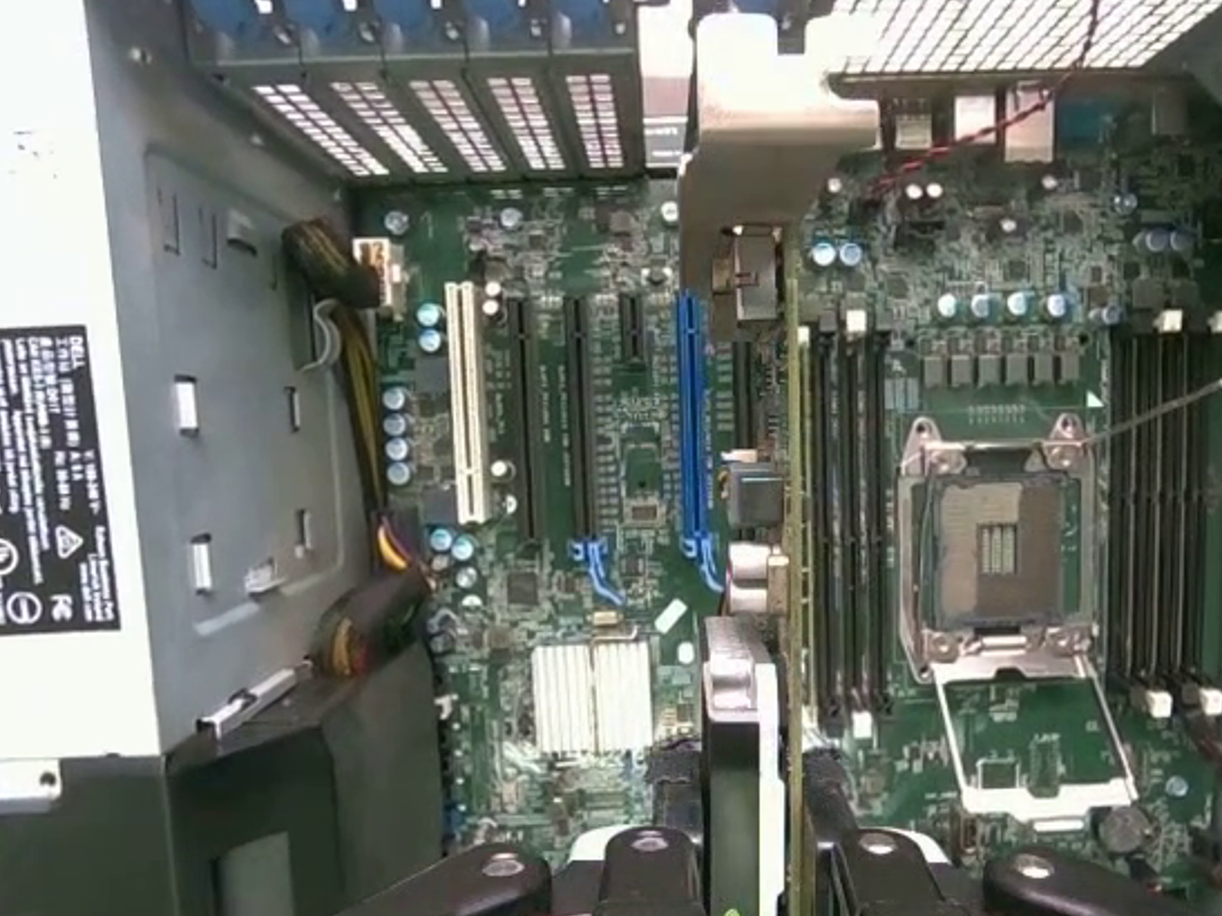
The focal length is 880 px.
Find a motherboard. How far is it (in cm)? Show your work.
Position in the image: (1017, 313)
Opposite edges: (389, 483), (1220, 497)
Apparent size = sqrt((1220 - 389)^2 + (497 - 483)^2) = 831 px
Physical size ≈ 31.6 cm
Depth = focal length * physical size / apparent size = 880 * 31.6 / 831 = 33.5 cm
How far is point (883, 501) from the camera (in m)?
0.331
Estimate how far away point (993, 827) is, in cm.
35.1
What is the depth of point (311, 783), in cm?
21.8
